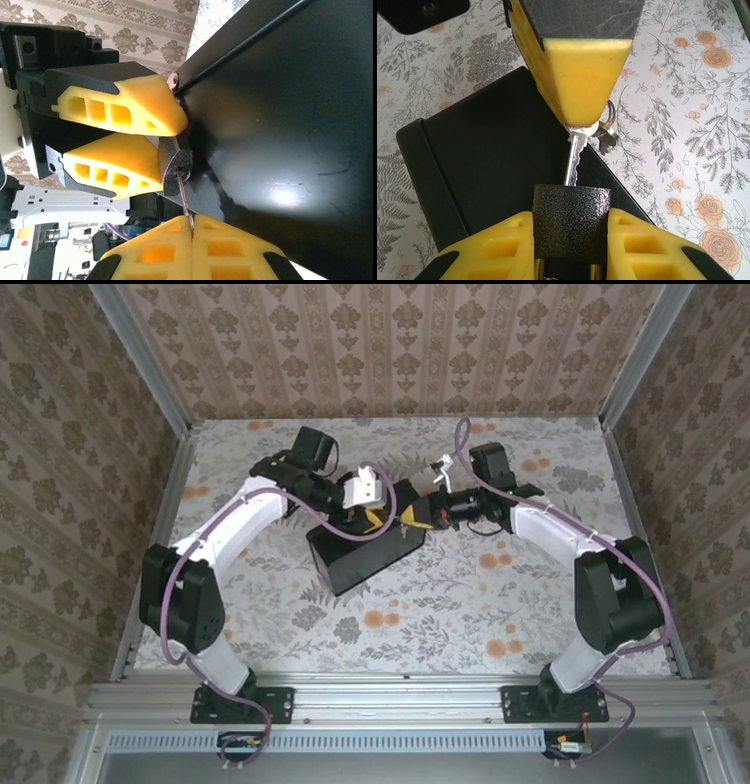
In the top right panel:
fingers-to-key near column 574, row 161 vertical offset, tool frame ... Up 1.9 cm
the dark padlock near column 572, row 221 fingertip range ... 0.9 cm
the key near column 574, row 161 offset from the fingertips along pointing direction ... 1.9 cm
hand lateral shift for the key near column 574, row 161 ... Right 0.2 cm
